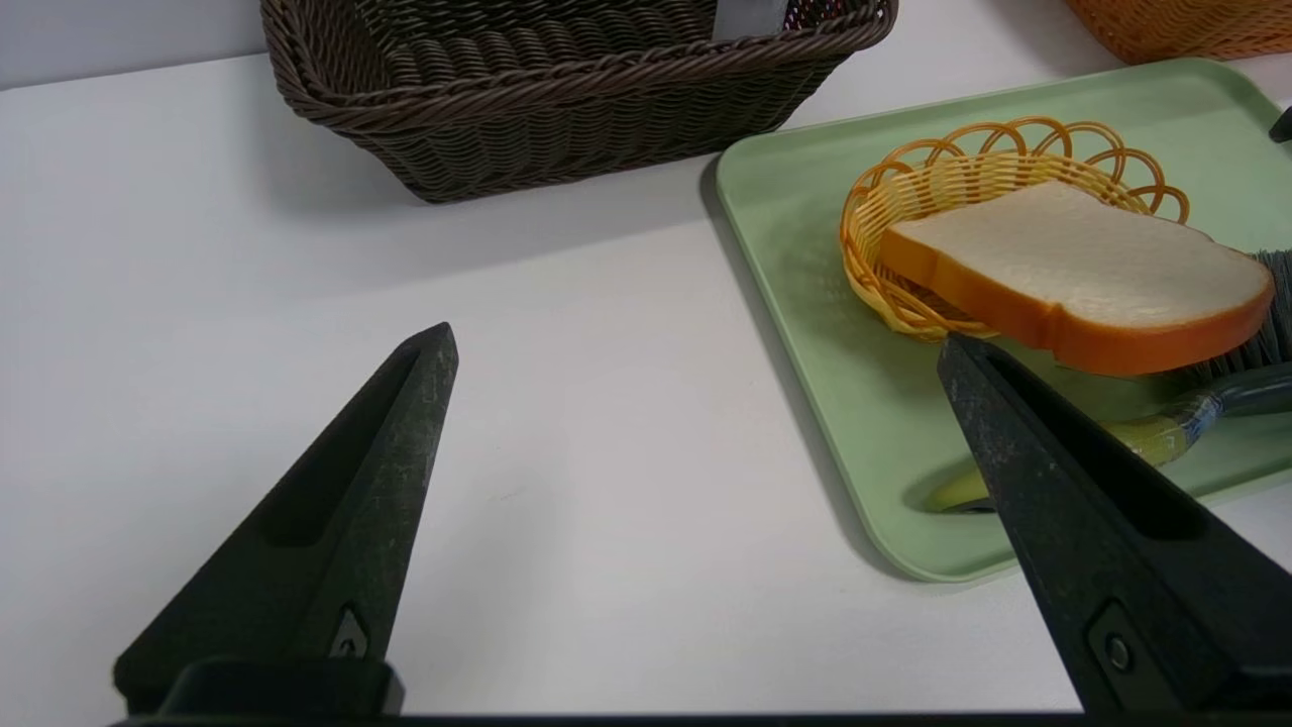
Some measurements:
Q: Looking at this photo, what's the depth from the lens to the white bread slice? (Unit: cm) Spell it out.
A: twenty-five centimetres
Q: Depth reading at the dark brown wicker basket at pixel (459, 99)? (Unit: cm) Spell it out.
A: twenty-seven centimetres
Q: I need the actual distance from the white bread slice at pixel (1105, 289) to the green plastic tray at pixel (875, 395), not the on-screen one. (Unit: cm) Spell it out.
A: eleven centimetres
